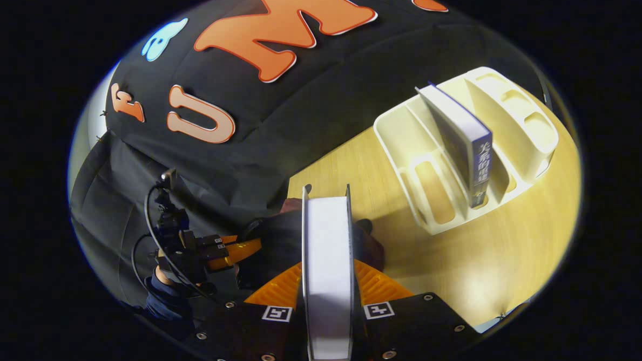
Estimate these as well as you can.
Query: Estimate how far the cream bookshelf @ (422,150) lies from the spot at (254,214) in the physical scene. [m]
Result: 0.707
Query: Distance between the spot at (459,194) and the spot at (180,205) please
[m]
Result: 0.910
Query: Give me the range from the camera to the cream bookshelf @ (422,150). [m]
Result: 0.362
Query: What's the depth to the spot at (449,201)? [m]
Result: 0.285
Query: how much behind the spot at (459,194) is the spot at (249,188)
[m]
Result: 0.475
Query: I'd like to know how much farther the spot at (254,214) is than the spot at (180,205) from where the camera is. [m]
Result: 0.198
